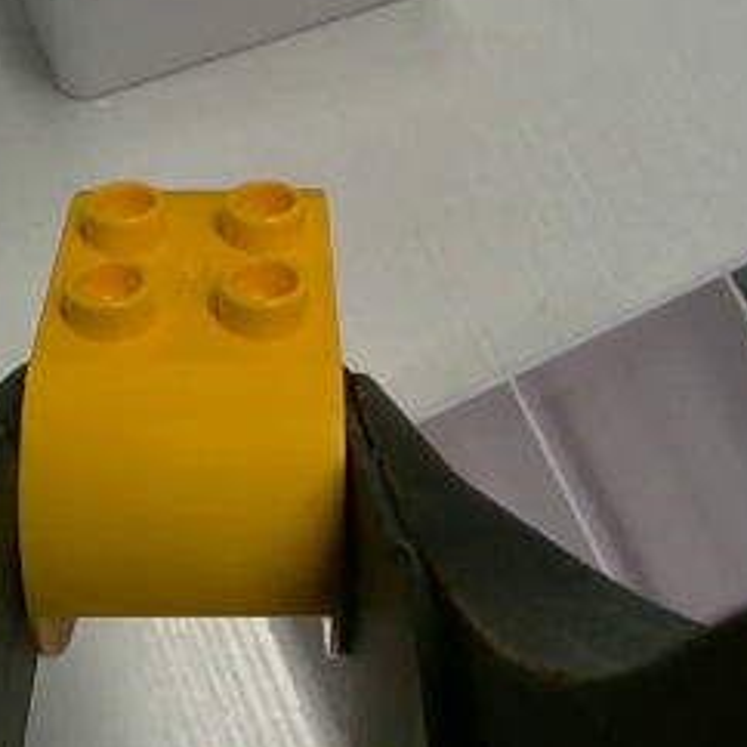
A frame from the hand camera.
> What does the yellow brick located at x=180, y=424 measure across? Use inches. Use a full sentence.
The span of the yellow brick located at x=180, y=424 from edge to edge is 1.2 in.
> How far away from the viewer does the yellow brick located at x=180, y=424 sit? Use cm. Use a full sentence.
Along the camera's viewing axis, the yellow brick located at x=180, y=424 is 11.9 cm out.
